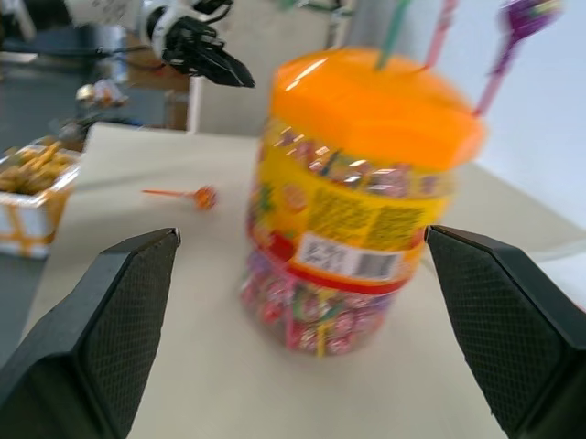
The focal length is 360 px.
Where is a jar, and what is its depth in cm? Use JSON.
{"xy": [353, 201], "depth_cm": 21.2}
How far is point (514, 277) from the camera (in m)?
0.07
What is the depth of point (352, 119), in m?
0.19
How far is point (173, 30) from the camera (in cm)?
36.3
